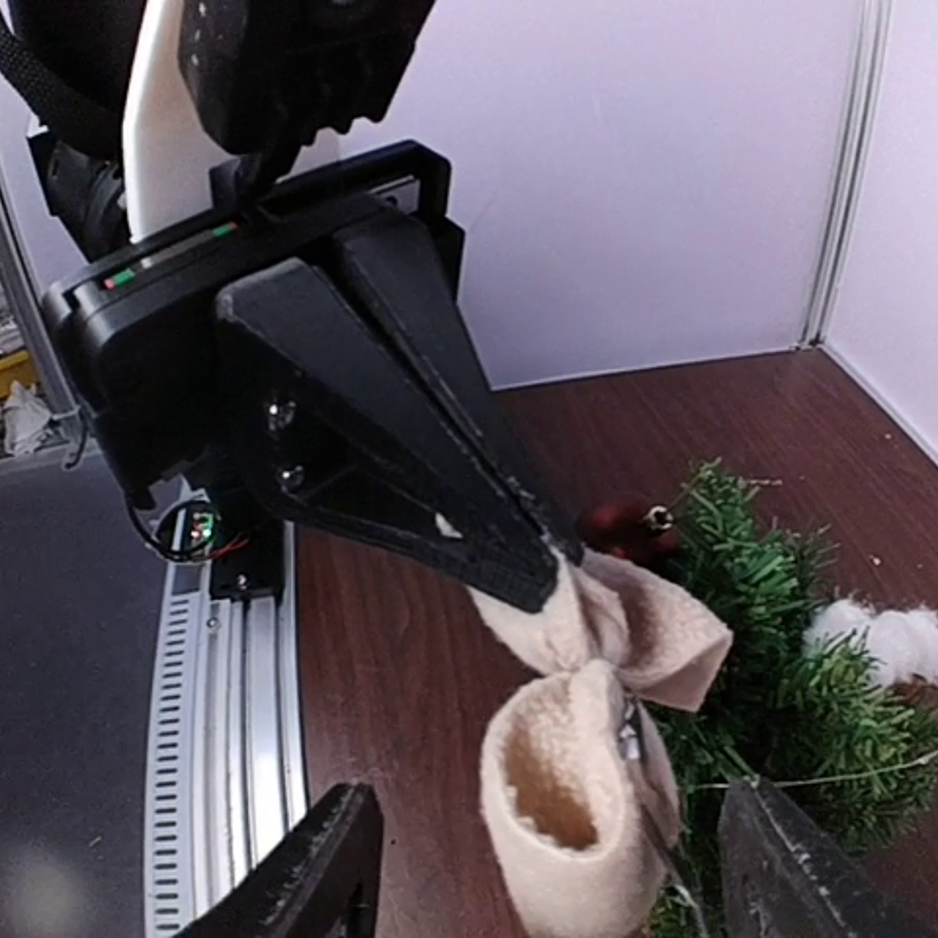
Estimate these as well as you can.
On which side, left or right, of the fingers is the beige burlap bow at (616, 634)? right
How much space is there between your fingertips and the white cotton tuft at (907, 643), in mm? around 183 mm
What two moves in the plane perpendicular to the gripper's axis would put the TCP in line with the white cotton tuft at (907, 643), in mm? right 134 mm / down 60 mm
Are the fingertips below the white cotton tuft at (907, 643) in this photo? yes
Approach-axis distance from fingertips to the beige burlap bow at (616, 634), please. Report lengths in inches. around 1.3 in
